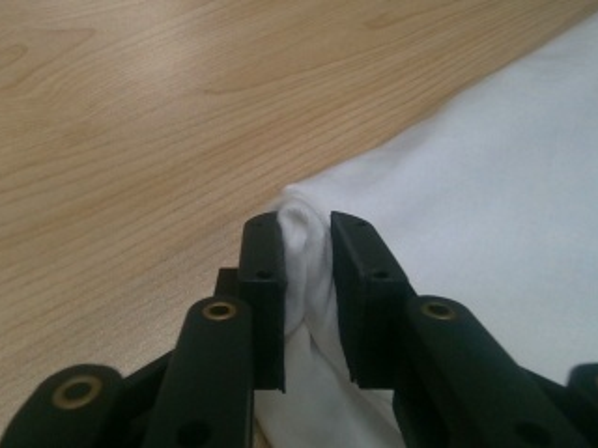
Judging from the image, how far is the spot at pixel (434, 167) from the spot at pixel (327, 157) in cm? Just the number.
3.5

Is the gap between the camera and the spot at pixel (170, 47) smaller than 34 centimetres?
Yes

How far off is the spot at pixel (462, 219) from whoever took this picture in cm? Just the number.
12.3

